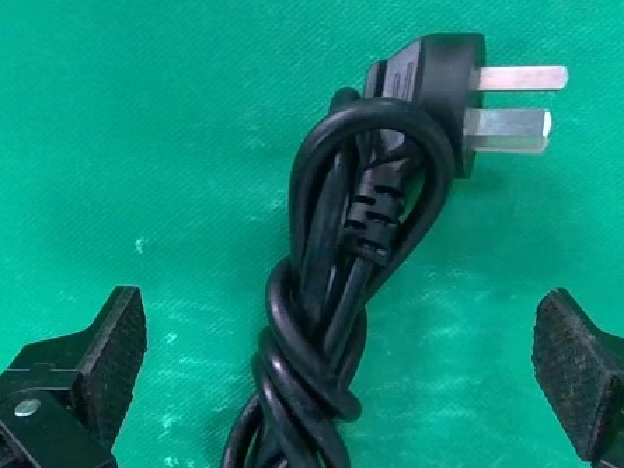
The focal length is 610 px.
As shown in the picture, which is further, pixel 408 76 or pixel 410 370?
pixel 410 370

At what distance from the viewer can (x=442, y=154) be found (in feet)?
0.50

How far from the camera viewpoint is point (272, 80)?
0.628 feet

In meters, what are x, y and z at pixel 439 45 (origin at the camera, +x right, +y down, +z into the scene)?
(0.033, -0.049, 0.162)

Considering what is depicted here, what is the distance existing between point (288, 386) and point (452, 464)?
86 millimetres

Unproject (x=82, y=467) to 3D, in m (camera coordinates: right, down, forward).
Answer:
(-0.035, 0.035, 0.089)

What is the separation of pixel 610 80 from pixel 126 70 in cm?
14.9

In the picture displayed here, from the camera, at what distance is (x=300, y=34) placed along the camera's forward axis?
19.0 cm

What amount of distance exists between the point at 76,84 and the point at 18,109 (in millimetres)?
20

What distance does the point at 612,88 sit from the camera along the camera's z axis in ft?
0.63

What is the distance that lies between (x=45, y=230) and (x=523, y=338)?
16.2cm

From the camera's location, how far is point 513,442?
0.21m

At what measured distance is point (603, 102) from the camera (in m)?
0.19

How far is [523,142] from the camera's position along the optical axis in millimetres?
162

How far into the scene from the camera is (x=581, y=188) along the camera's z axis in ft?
0.65
